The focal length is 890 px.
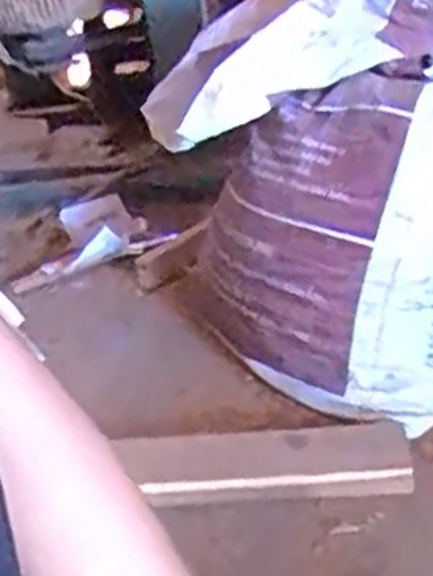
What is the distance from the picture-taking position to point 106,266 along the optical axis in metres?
1.229

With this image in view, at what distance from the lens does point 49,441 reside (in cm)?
45.1

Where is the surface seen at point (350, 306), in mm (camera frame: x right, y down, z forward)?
(131, 17, 865)

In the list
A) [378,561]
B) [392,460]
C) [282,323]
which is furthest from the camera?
[282,323]

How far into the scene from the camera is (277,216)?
35.08 inches

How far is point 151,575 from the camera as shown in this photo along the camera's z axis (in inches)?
17.48

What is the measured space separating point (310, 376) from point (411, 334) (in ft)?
0.354

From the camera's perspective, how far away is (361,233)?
82.9cm

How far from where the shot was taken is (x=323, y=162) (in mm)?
846

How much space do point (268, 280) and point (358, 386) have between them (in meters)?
0.137

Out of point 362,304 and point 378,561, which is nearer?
point 378,561

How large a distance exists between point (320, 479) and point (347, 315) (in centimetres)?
15.8

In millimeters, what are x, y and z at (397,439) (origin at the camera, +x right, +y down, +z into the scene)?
(168, 140, 831)

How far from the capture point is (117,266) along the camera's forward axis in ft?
4.047

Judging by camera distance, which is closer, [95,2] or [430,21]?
[430,21]

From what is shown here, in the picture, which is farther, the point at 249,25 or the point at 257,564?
the point at 249,25

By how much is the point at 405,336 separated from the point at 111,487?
1.585 feet

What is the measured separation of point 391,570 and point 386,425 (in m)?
0.156

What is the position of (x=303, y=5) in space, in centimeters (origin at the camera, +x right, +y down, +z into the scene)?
(9.1, -29.8, 90.9)

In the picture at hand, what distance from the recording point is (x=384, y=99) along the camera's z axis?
0.844 m

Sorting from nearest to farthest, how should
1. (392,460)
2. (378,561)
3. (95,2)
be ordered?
(378,561)
(392,460)
(95,2)

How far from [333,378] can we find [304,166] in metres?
0.208

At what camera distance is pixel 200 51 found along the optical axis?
39.89 inches
